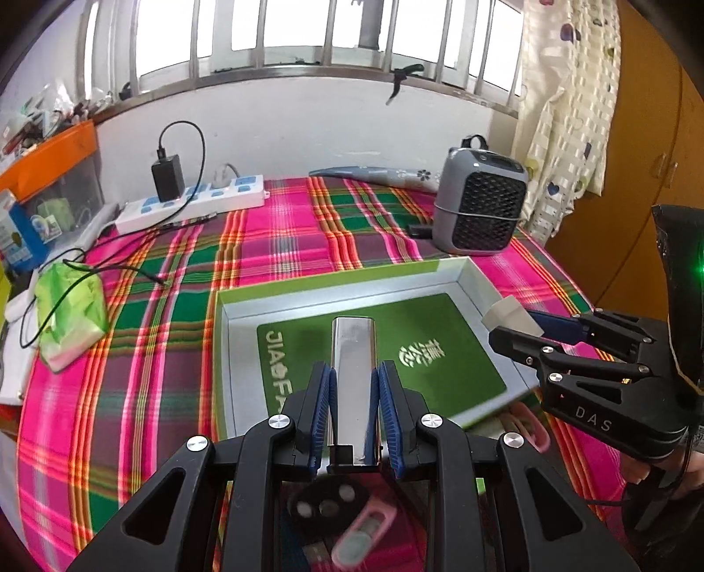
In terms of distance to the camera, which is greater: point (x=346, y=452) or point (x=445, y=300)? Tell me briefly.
Of point (x=346, y=452) and point (x=445, y=300), the camera is farther from point (x=445, y=300).

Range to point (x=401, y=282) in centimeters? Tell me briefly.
Along the camera's viewing axis, point (x=401, y=282) is 25.1 centimeters out.

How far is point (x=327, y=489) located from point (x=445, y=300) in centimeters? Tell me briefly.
As the crow flies, point (x=327, y=489) to point (x=445, y=300) is 20.1 centimeters.

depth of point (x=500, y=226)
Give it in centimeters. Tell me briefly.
Measured from the camera, point (x=500, y=226) is 28.3 centimeters away.

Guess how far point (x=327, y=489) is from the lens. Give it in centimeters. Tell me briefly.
Point (x=327, y=489) appears at a camera distance of 12.1 centimeters.

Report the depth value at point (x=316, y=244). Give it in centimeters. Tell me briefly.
In this image, the depth of point (x=316, y=244) is roughly 29.6 centimeters.

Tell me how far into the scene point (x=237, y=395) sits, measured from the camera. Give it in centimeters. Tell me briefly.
Seen from the camera, point (x=237, y=395) lies at a depth of 17.2 centimeters.

